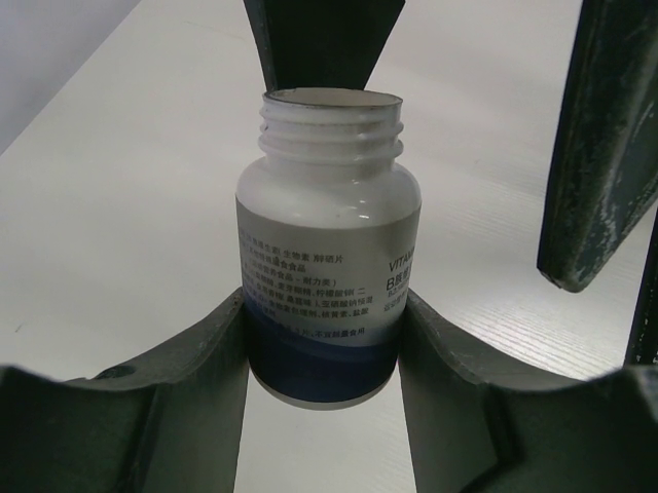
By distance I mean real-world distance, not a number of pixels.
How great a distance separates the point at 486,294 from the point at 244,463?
0.858 feet

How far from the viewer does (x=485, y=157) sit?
16.96 inches

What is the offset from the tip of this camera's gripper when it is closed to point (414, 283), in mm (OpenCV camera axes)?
(80, 15, 234)

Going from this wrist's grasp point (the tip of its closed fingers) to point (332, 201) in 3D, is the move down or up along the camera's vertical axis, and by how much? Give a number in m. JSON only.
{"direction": "up", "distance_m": 0.029}

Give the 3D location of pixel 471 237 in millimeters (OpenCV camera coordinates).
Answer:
(137, -12, 397)

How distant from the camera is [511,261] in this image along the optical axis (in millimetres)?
385

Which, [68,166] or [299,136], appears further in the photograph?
[68,166]

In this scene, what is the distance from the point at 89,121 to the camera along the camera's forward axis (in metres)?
0.494

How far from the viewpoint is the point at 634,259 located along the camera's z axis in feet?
1.241

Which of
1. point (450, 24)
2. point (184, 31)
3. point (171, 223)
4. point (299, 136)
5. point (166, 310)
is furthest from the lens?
point (184, 31)

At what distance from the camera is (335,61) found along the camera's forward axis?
0.135 m

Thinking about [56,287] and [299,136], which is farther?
[56,287]

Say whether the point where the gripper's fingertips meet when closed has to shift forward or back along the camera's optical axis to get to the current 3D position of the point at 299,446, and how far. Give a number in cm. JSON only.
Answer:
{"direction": "forward", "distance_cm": 18.7}

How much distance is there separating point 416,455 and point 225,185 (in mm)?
382

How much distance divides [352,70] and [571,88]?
9.2 cm

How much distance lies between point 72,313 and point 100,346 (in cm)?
5.0

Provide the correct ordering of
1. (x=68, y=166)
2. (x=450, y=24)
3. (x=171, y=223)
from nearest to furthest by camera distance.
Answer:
(x=171, y=223), (x=68, y=166), (x=450, y=24)

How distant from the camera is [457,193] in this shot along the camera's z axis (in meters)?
0.416

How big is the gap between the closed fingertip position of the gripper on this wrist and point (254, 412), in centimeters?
24.5

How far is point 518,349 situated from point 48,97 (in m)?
0.621

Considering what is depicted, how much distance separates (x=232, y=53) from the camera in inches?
20.38

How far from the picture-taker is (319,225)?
3.76 inches

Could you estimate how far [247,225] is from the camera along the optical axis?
10.7cm

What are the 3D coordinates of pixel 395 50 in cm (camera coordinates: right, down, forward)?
(7.9, -24.9, 50.0)

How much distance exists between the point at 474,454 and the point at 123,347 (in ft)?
1.289

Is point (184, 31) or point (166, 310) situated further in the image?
point (184, 31)

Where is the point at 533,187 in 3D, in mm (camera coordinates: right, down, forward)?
(208, -65, 413)
